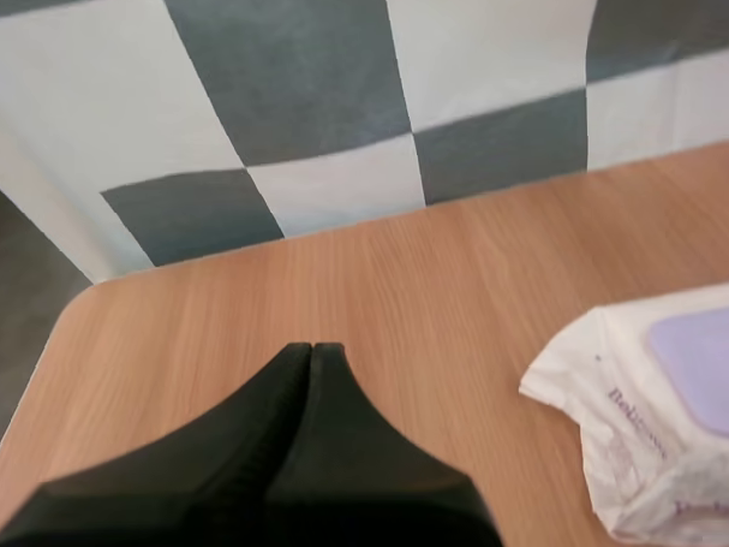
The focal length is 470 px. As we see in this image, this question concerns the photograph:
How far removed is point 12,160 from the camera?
413mm

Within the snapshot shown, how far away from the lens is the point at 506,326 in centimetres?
34.9

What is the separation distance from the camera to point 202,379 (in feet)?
1.248

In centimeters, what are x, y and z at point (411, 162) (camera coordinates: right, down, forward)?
(4.3, -10.2, 42.8)

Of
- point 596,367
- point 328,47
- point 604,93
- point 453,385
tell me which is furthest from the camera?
point 604,93

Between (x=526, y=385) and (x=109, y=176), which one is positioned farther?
(x=109, y=176)

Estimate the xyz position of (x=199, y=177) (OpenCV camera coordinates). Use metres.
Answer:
(-0.153, -0.089, 0.432)

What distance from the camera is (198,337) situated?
41.2 centimetres

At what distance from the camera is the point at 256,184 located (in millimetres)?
439

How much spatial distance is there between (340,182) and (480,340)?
0.197 metres

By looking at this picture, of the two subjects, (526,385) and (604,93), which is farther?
(604,93)

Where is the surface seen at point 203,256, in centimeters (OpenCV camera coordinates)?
(-16.8, -1.8, 48.8)

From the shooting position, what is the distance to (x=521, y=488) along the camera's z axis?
10.80 inches

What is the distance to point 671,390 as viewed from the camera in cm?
22.5

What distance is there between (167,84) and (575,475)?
0.399m

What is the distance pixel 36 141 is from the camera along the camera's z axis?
400mm

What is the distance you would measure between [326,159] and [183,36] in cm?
14.7

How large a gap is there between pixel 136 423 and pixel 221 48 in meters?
0.298

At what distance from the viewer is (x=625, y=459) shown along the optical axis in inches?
9.98

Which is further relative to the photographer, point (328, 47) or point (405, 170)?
point (405, 170)

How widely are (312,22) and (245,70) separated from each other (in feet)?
0.210

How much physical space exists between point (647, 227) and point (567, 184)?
83 millimetres

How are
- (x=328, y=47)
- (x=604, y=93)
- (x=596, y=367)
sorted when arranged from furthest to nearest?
(x=604, y=93) → (x=328, y=47) → (x=596, y=367)
